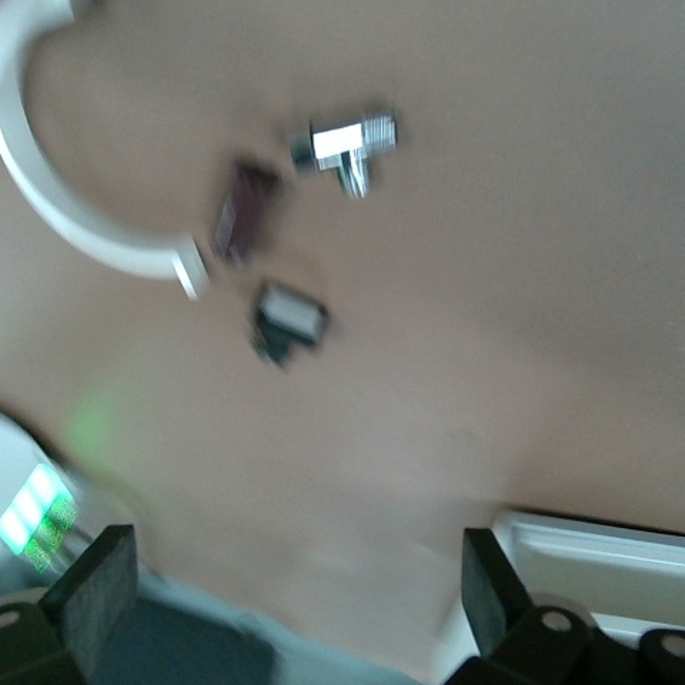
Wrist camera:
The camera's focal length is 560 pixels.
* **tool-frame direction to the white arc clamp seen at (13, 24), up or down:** up
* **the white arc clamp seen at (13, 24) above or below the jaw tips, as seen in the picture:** above
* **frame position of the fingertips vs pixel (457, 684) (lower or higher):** higher
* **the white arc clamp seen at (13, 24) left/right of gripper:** left
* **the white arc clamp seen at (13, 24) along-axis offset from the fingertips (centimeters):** 14
